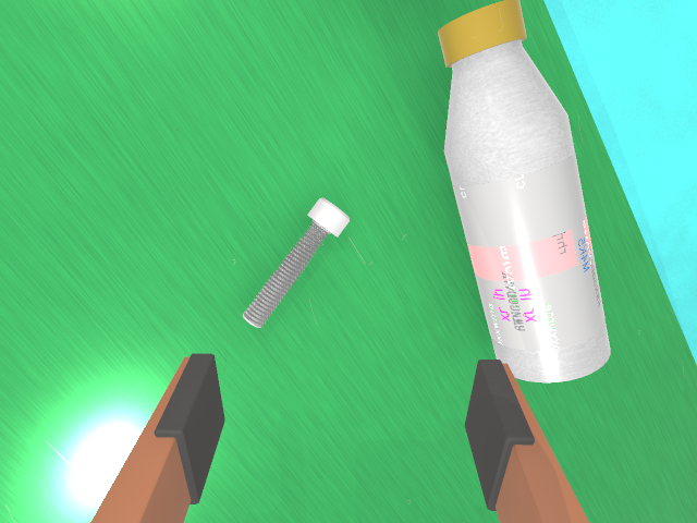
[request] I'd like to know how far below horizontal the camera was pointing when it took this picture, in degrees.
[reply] 74°
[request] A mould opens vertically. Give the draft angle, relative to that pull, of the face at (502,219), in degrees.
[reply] 44°
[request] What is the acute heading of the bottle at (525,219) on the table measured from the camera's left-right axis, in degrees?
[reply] 72°
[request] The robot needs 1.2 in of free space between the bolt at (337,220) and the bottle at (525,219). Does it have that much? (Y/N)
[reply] Y
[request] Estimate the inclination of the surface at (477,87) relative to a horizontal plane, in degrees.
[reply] 52°
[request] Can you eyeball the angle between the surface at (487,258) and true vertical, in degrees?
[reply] 18°
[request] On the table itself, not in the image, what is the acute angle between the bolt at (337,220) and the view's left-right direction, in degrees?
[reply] 52°
